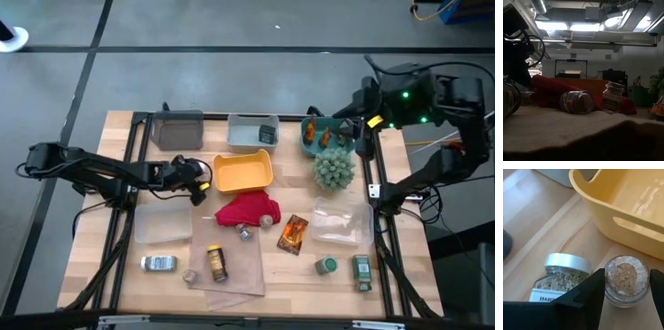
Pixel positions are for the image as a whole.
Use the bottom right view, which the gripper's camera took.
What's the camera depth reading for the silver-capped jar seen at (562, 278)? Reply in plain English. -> Estimated at 5.0 inches.
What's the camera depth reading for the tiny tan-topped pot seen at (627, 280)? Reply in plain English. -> Estimated at 3.8 inches.
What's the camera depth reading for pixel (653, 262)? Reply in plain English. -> Estimated at 6.1 inches.
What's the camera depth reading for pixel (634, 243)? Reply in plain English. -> Estimated at 5.6 inches.
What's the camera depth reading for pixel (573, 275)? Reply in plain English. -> Estimated at 5.0 inches.
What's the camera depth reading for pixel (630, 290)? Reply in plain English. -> Estimated at 3.7 inches.
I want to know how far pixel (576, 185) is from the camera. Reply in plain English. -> About 4.4 inches from the camera.
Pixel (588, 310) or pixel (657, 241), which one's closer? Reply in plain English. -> It looks like pixel (588, 310) is nearer.
